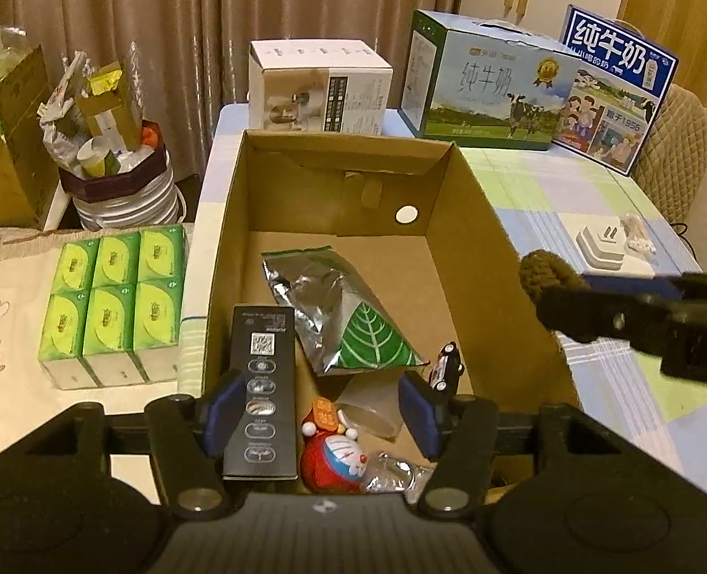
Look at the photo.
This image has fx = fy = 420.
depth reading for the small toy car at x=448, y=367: 345 millimeters
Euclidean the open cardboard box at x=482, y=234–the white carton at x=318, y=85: 312 millimeters
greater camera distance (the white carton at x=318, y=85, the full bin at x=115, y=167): The full bin
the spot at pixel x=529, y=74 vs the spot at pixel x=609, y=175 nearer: The spot at pixel x=529, y=74
